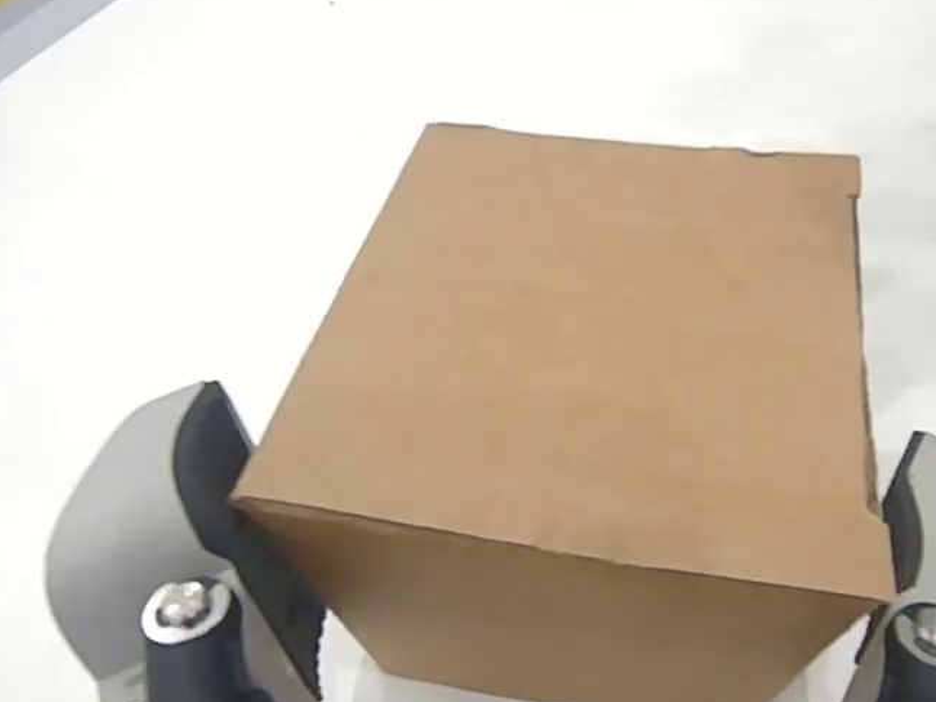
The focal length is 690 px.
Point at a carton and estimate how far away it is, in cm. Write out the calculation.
Location: (581, 396)
Edge pixels: (280, 401), (871, 448)
Size in the image = sqrt((871 - 280)^2 + (448 - 401)^2) = 593 px
True size: about 7.6 cm
Depth = focal length * true size / size in the image = 690 * 7.6 / 593 = 8.8 cm
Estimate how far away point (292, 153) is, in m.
0.26
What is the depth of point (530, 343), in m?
0.10
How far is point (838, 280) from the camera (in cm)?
10.2
